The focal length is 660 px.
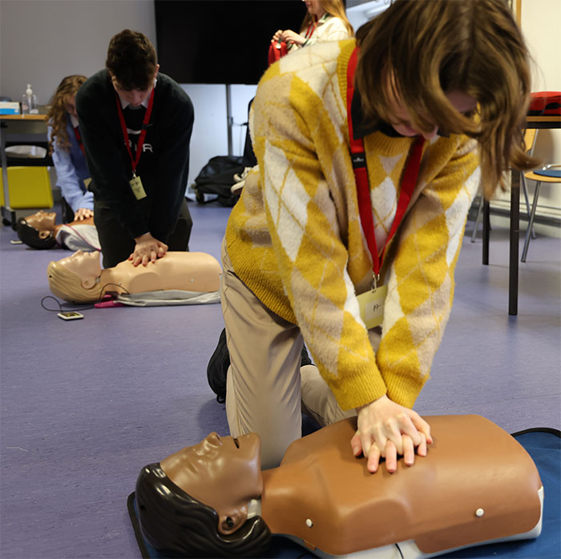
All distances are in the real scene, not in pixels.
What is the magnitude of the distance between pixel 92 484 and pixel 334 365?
0.62m

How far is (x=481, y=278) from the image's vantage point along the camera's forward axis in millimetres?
3146

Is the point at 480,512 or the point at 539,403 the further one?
the point at 539,403

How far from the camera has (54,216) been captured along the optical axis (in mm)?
4207

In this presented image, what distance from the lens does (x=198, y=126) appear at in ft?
24.3

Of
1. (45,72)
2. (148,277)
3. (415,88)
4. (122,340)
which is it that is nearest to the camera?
(415,88)

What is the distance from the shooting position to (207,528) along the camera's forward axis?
1.00 metres

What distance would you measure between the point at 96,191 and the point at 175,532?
2278 mm

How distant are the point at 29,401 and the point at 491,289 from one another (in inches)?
78.9

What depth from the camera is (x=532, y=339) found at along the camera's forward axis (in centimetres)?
224

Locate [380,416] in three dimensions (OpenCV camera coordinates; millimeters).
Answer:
(157, 215, 1038)

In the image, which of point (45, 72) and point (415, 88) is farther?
point (45, 72)

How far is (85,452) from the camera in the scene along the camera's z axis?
1.49 metres

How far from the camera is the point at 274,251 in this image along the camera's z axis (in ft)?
4.09

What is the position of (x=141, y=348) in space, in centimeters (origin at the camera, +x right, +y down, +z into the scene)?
(-47, 24, 225)

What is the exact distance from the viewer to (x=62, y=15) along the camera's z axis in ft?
21.6

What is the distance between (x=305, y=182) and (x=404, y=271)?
258mm

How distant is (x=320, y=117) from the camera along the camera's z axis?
3.33ft

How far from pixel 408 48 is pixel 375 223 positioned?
1.17 ft

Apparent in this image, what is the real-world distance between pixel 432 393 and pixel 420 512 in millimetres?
812

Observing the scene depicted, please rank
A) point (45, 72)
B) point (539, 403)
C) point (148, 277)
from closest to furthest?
point (539, 403) < point (148, 277) < point (45, 72)

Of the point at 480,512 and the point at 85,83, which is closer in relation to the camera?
the point at 480,512

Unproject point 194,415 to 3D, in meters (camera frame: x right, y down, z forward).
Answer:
(-0.22, 0.35, 1.69)
